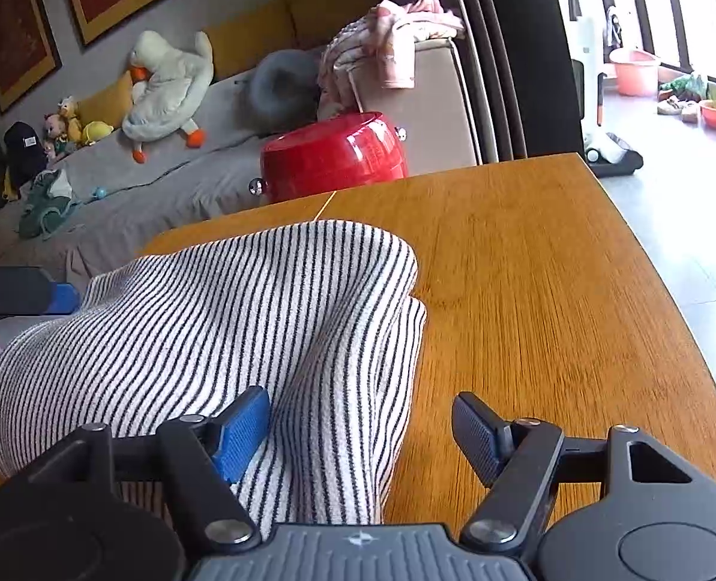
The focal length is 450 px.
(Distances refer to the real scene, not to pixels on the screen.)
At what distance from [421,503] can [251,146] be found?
1418 millimetres

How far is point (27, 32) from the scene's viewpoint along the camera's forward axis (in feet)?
5.450

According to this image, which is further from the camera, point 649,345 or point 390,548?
point 649,345

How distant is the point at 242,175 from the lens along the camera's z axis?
111.4 cm

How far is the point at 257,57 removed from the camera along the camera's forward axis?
1.555 meters

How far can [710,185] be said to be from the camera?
1.320m

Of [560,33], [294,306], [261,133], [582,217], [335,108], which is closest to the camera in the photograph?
[294,306]

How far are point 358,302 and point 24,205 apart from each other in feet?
8.418

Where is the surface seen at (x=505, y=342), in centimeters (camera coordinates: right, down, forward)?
(7.2, 2.5, 21.0)

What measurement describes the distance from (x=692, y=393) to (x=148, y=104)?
1.923 m

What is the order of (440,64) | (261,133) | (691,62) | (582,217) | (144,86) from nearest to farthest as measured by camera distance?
(582,217) → (440,64) → (261,133) → (144,86) → (691,62)

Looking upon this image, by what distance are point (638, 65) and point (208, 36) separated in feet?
9.476

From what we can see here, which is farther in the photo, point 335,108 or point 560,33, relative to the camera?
point 560,33

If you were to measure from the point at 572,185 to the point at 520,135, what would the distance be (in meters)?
0.845

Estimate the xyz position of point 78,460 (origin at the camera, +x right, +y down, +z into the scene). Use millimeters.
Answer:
(-57, 35, 74)

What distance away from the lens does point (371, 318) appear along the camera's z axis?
149mm

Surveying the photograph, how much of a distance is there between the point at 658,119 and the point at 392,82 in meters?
2.250

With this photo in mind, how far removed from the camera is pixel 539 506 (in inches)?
2.42

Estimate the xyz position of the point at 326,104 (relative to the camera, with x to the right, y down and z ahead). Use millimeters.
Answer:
(-76, -455, 1027)

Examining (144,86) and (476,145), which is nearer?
(476,145)

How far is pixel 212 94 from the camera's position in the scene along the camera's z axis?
1.547 m

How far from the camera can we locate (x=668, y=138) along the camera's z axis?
5.909ft

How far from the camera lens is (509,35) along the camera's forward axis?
110.4 cm
